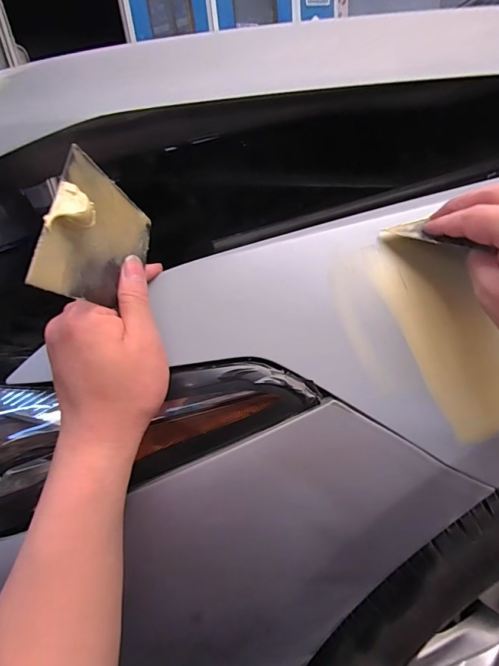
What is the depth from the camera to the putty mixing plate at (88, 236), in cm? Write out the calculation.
Edges: (79, 147), (33, 287)
Actual size parallel to the image plane ≈ 8.6 cm
Size in the image = √((79 − 33)² + (287 − 147)²) = 147 px
Focal length ≈ 390 px
Depth = focal length × actual size ÷ size in the image = 390 × 8.6 ÷ 147 = 22.8 cm
